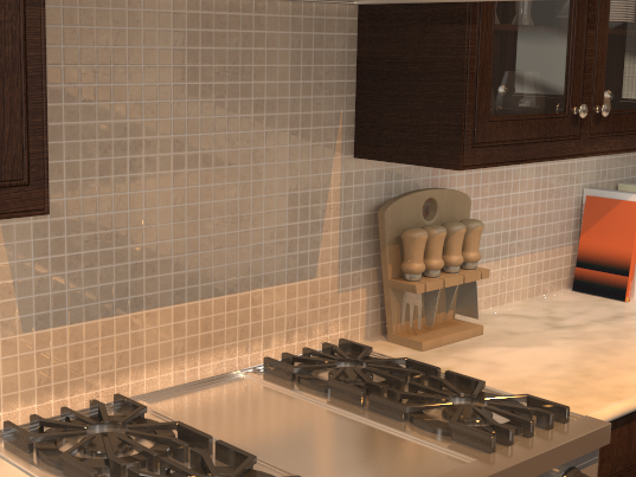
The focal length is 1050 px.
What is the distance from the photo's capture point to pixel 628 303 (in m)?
2.86

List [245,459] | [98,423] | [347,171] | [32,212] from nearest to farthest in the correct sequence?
[32,212]
[245,459]
[98,423]
[347,171]

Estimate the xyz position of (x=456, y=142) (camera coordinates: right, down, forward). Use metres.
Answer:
(0.28, -0.19, 2.12)

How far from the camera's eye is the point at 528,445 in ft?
5.90

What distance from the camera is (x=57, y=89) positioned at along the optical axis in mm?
1786

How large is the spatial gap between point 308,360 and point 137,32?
76 cm

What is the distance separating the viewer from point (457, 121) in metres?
2.11

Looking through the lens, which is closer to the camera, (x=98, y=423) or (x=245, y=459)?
(x=245, y=459)

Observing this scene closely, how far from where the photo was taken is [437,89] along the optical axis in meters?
2.14

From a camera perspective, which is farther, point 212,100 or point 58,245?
point 212,100

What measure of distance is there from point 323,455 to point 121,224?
1.85 feet

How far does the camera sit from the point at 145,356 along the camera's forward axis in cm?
200

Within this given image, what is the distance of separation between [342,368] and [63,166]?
2.28ft

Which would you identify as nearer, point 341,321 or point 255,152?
point 255,152

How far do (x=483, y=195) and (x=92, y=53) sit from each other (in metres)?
1.21

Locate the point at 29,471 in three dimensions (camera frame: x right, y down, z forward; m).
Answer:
(-0.45, 0.37, 1.64)

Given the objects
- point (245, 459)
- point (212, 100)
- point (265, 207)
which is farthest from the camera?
point (265, 207)

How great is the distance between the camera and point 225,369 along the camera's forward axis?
7.05 feet

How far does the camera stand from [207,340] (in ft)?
6.92

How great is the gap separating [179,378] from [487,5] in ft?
3.17

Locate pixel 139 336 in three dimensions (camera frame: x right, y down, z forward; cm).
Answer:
(-34, 19, 199)

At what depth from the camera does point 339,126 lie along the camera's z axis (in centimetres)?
228

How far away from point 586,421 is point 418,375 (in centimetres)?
34
